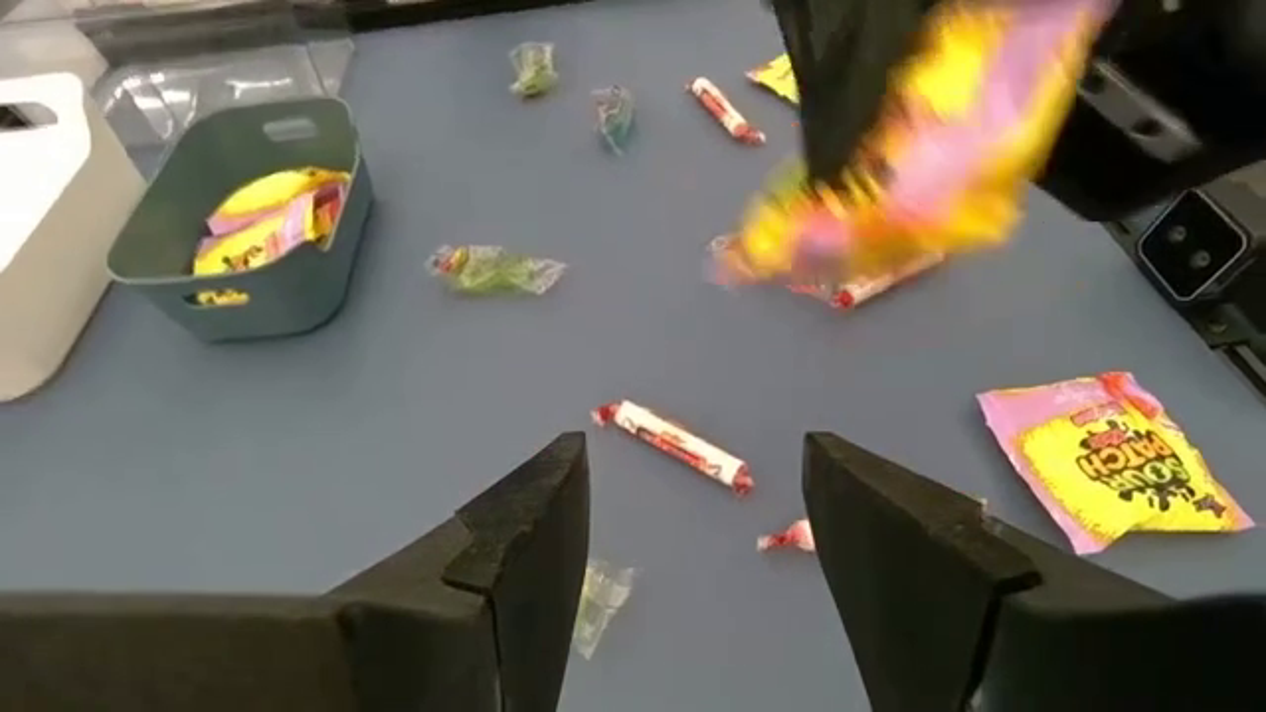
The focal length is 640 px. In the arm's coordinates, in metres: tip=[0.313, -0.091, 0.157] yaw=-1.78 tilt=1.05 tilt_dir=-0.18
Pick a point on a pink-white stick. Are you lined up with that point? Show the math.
Pink-white stick: at (673, 445)
Where the gripper would land if lowered vertically: (687, 701)
Gap right in the image ≈ -0.002 m
Gap up in the image ≈ 0.101 m
Image right, in the arm's axes = (cos(yaw), sin(yaw)) = (cos(-1.78), sin(-1.78)) = (-0.208, -0.978)
Image up, in the arm's axes = (-sin(yaw), cos(yaw)) = (0.978, -0.208)
Move = gap right × image right + gap up × image up = -0.002 × (-0.208, -0.978) + 0.101 × (0.978, -0.208) = (0.099, -0.019) m
Target = tip + move = (0.313, -0.091) + (0.099, -0.019) = (0.412, -0.110) m
Distance to move = √(0.099² + (-0.019)²) = 0.101 m
Lined up (within 0.02 m)? 0.101 ≥ 0.02, so no
